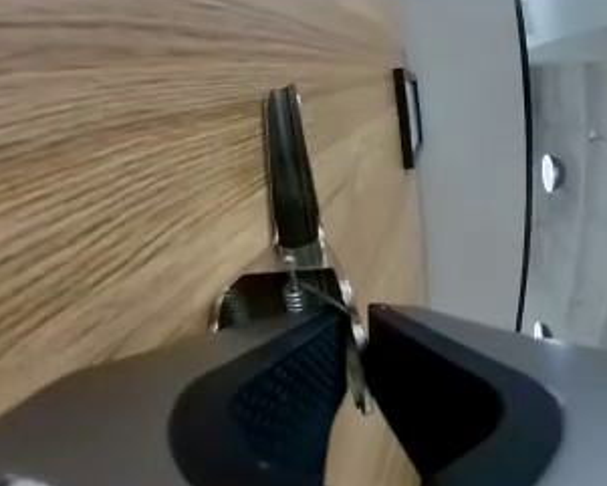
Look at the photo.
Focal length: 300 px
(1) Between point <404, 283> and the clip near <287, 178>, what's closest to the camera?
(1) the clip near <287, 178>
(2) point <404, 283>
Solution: (1) the clip near <287, 178>
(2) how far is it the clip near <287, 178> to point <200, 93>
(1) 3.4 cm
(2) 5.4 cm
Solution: (2) 5.4 cm
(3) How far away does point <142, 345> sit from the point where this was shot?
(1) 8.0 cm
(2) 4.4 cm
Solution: (1) 8.0 cm
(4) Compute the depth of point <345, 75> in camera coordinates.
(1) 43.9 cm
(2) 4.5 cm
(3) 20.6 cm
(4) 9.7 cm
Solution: (3) 20.6 cm
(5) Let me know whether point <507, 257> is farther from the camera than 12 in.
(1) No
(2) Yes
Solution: (2) Yes
